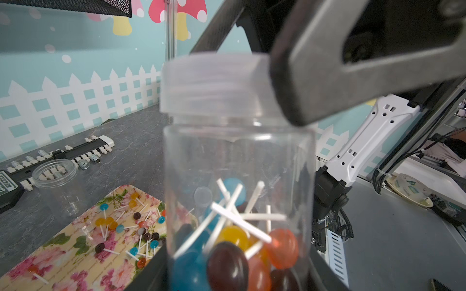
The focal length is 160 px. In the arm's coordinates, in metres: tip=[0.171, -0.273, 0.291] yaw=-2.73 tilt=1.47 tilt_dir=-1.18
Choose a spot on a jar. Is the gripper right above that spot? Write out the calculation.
Jar: at (239, 163)
Where the gripper would land: below the image
Gap right in the image ≈ -0.010 m
Gap up in the image ≈ -0.009 m (as if seen from straight overhead; perspective puts the point's pixel above the landing spot)
Image right, in the arm's axes = (cos(yaw), sin(yaw)) = (cos(-2.73), sin(-2.73)) = (-0.916, -0.400)
Image up, in the arm's axes = (-sin(yaw), cos(yaw)) = (0.400, -0.916)
Move = gap right × image right + gap up × image up = -0.010 × (-0.916, -0.400) + (-0.009) × (0.400, -0.916) = (0.006, 0.012) m
New position = tip + move = (0.171, -0.273) + (0.006, 0.012) = (0.177, -0.261) m
Distance to move = √(0.006² + 0.012²) = 0.013 m
Lined up (within 0.02 m)? 0.013 < 0.02, so yes
